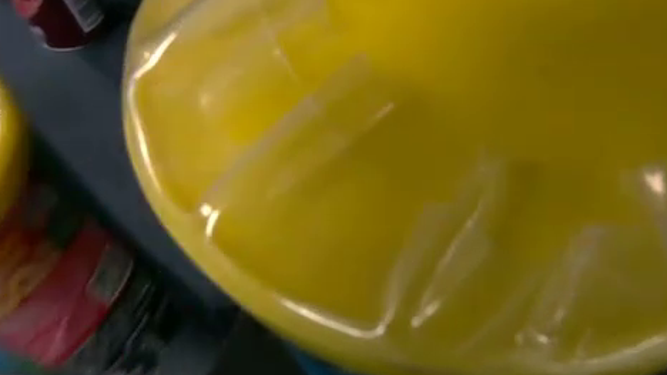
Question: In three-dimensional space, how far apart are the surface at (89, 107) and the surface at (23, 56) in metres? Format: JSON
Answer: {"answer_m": 0.101}

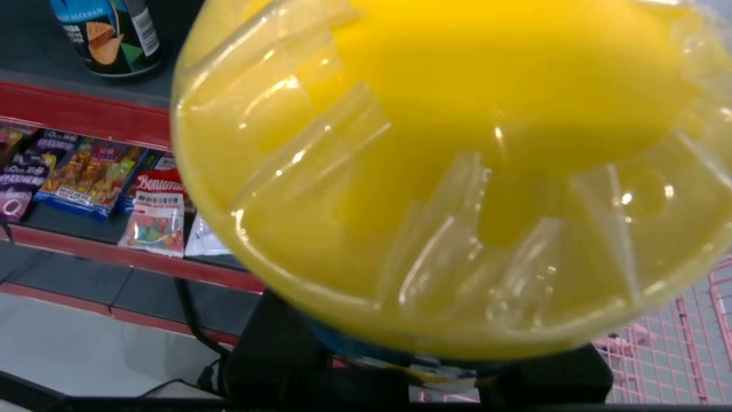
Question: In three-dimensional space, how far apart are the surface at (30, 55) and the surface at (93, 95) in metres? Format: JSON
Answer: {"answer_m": 0.096}

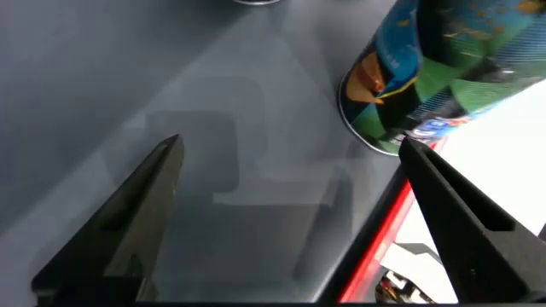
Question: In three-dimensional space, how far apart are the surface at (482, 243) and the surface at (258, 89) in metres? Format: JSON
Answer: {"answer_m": 0.129}

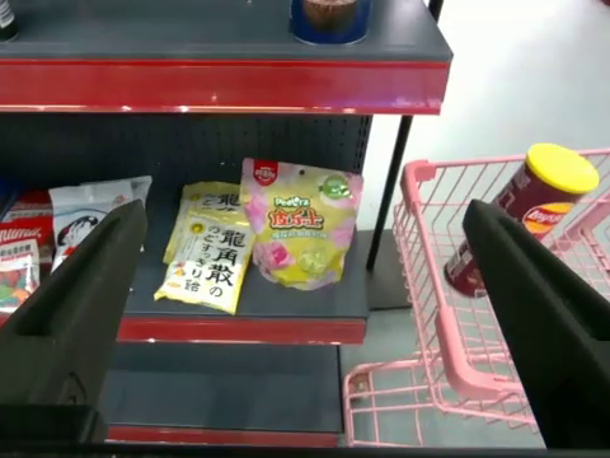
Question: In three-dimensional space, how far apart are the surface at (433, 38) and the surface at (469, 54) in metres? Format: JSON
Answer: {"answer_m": 2.305}

